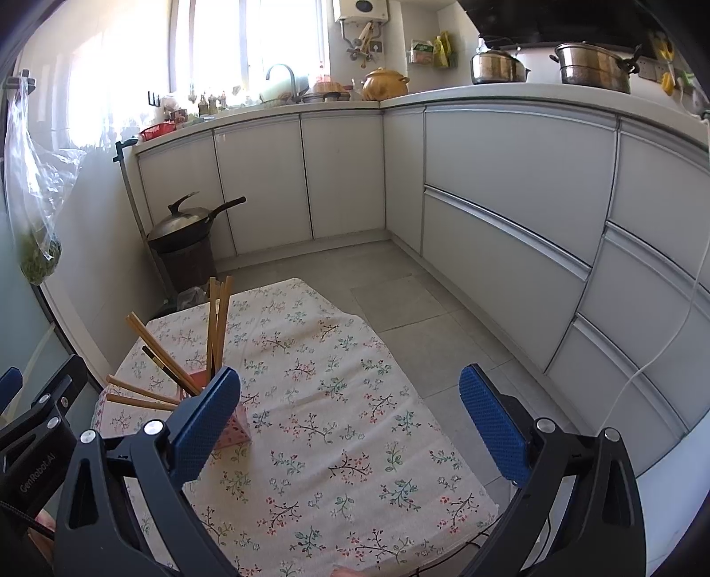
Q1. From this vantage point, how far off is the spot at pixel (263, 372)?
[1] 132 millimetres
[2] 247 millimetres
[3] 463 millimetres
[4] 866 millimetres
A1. 3

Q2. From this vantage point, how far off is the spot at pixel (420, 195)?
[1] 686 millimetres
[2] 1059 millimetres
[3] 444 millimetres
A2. 2

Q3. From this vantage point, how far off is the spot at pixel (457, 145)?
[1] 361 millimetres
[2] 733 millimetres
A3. 2

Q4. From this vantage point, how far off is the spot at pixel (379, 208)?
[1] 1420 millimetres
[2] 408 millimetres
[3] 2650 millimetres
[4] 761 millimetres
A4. 1

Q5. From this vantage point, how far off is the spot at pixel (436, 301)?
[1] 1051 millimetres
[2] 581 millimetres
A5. 1

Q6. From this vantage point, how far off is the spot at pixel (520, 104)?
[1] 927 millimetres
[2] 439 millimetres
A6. 2

